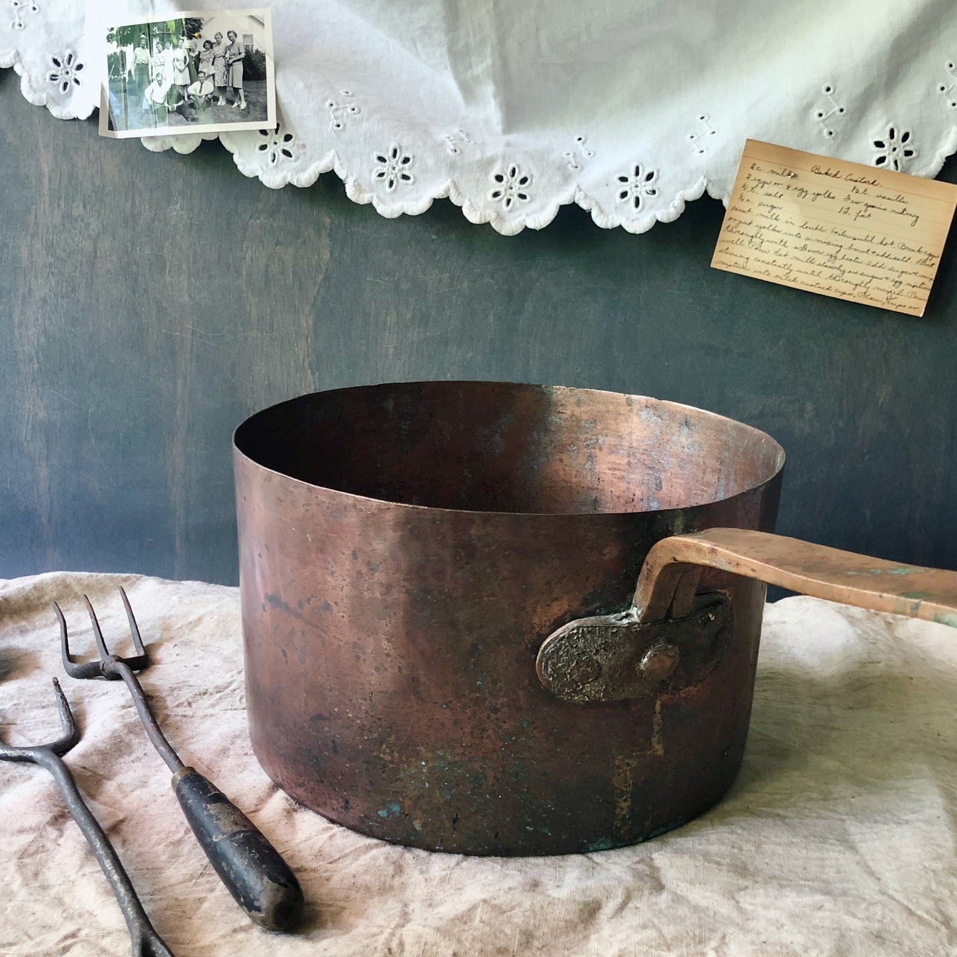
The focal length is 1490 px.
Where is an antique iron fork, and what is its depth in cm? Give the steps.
Location: (203, 797)
Edges: (53, 602), (289, 929)
Span in the image = √((289 − 53)² + (929 − 602)²) = 403 px
Physical span ≈ 17.2 cm
Distance = focal length × physical span / span in the image = 1490 × 17.2 / 403 = 63.6 cm
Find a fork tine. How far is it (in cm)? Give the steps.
Location: (132, 623)
Edges: (120, 585), (142, 654)
Span in the image = √((142 − 120)² + (654 − 585)²) = 72 px
Physical span ≈ 4.1 cm
Distance = focal length × physical span / span in the image = 1490 × 4.1 / 72 = 84.8 cm
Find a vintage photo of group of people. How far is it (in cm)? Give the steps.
Location: (191, 73)
Edges: (104, 91), (271, 60)
Span in the image = √((271 − 104)² + (91 − 60)²) = 170 px
Physical span ≈ 10.2 cm
Distance = focal length × physical span / span in the image = 1490 × 10.2 / 170 = 89.4 cm
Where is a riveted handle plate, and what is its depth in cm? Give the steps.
Location: (636, 653)
Edges: (538, 674), (731, 632)
Span in the image = √((731 − 538)² + (674 − 632)²) = 198 px
Physical span ≈ 8.3 cm
Distance = focal length × physical span / span in the image = 1490 × 8.3 / 198 = 62.5 cm
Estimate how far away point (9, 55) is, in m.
0.924
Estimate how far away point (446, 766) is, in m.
0.652
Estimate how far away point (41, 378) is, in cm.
102.2
